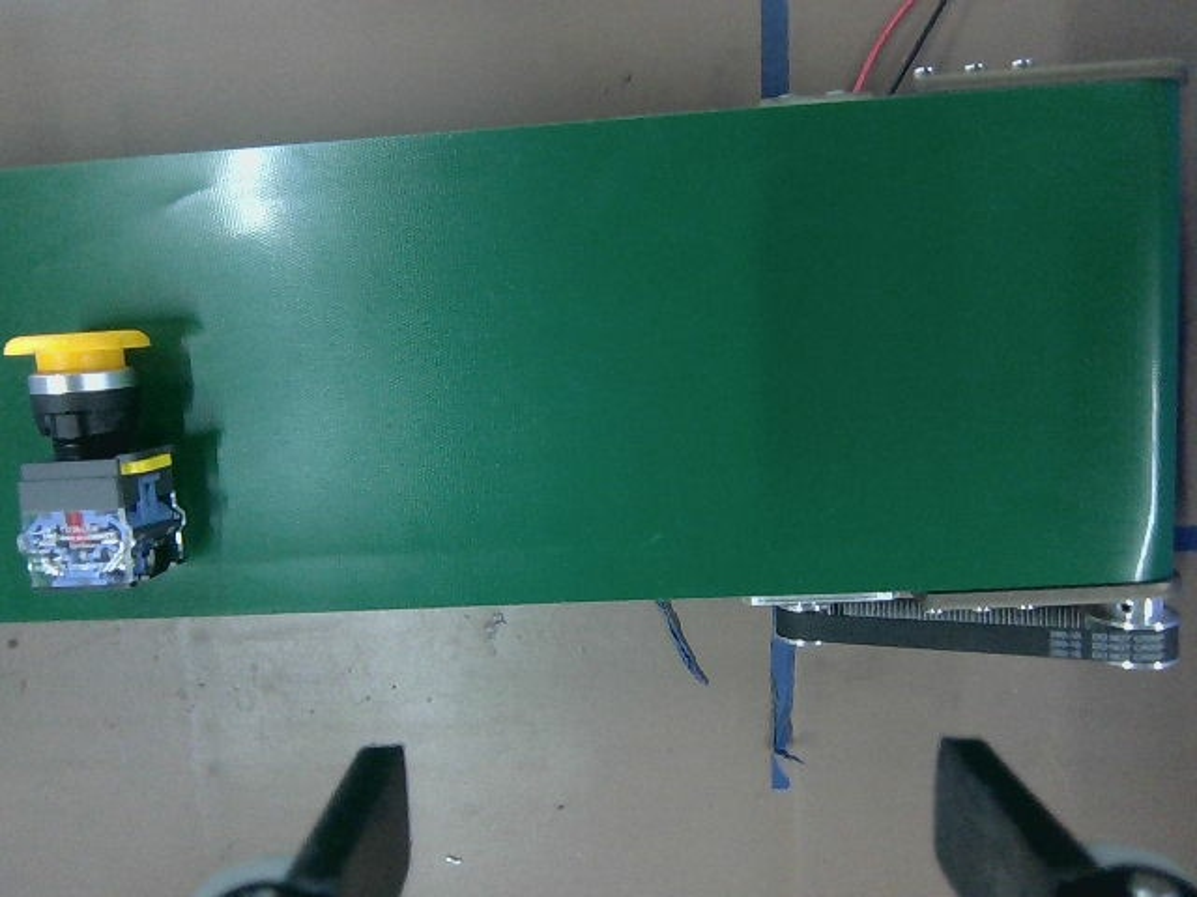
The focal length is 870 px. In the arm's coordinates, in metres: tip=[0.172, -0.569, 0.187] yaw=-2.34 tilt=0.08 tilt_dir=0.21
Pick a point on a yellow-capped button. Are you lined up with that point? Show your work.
Yellow-capped button: pixel (98, 350)
Going straight down, the gripper lands at: (666, 603)
Gap right in the image ≈ -0.174 m
Gap up in the image ≈ 0.085 m
Image right, in the arm's axes = (cos(yaw), sin(yaw)) = (cos(-2.34), sin(-2.34)) = (-0.696, -0.718)
Image up, in the arm's axes = (-sin(yaw), cos(yaw)) = (0.718, -0.696)
Move = gap right × image right + gap up × image up = -0.174 × (-0.696, -0.718) + 0.085 × (0.718, -0.696) = (0.182, 0.066) m
New position = tip + move = (0.172, -0.569) + (0.182, 0.066) = (0.354, -0.503) m
Distance to move = √(0.182² + 0.066²) = 0.194 m
Lined up (within 0.02 m)? 0.194 ≥ 0.02, so no
